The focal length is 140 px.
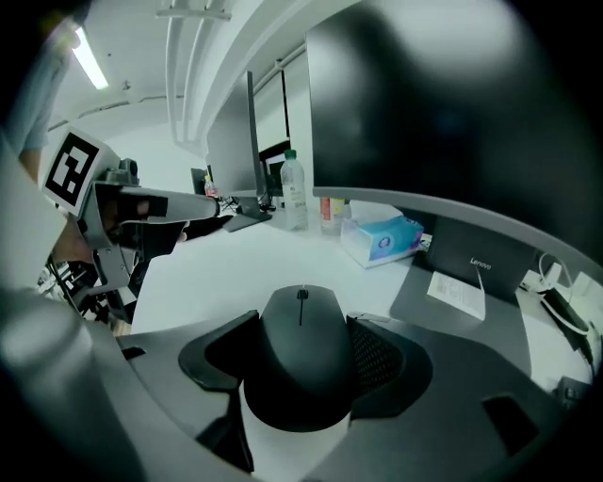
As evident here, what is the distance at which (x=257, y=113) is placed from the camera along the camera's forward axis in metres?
0.946

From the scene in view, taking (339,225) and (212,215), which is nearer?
(212,215)

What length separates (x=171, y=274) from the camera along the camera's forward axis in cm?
25.4

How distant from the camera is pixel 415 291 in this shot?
15.5 centimetres

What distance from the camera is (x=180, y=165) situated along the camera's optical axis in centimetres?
197.5

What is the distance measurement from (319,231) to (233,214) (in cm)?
54.1

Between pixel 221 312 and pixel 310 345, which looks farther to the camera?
pixel 221 312

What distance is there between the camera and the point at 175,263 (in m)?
0.300

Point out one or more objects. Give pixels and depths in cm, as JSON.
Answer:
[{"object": "tissue box", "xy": [382, 240], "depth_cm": 19.9}, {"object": "black computer mouse", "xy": [302, 368], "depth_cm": 6.3}]

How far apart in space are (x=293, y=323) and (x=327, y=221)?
0.283m

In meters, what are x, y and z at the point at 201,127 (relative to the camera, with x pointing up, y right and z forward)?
(1.774, -1.569, 1.560)

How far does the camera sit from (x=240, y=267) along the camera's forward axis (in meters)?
0.262

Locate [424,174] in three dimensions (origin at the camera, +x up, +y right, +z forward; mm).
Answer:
(67, 119, 107)

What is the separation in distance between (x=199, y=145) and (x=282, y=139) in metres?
2.484

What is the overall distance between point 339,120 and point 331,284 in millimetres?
226

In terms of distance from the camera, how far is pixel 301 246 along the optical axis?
0.319 meters

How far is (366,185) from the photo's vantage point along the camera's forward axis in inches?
6.26

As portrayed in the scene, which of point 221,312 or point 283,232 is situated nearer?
point 221,312
